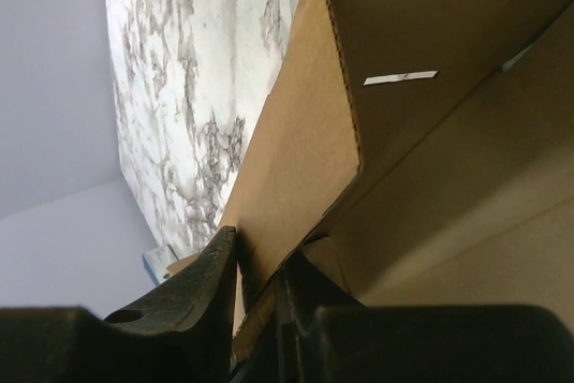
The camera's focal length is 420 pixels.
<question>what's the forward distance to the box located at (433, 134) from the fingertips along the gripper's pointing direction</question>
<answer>~50 mm</answer>
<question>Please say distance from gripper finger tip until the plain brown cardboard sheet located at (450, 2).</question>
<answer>~93 mm</answer>
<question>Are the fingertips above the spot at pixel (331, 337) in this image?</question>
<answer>Yes</answer>
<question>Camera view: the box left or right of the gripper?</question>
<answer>Right</answer>
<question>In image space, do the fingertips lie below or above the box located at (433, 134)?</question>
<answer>Below</answer>
